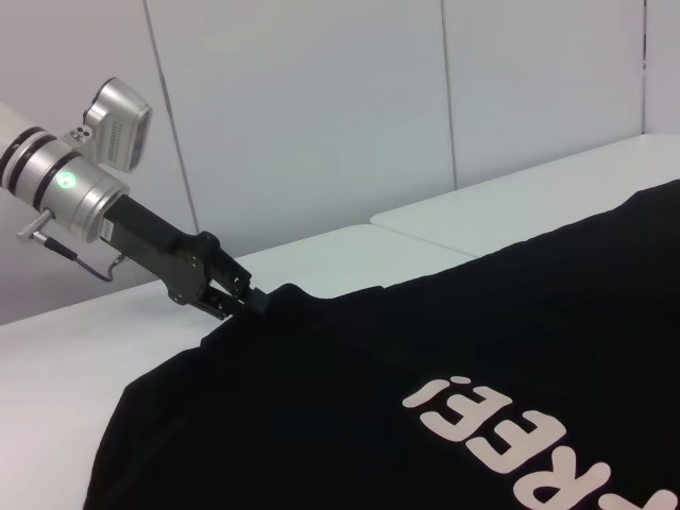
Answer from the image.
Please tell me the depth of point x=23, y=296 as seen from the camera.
0.766 m

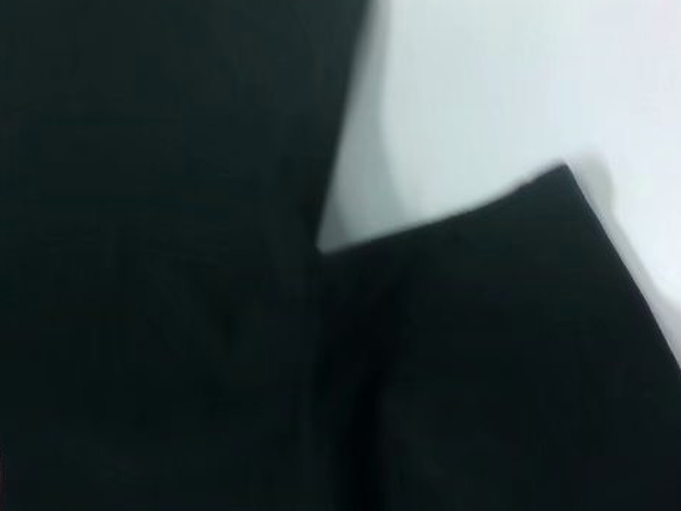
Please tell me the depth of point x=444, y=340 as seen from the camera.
0.273 m

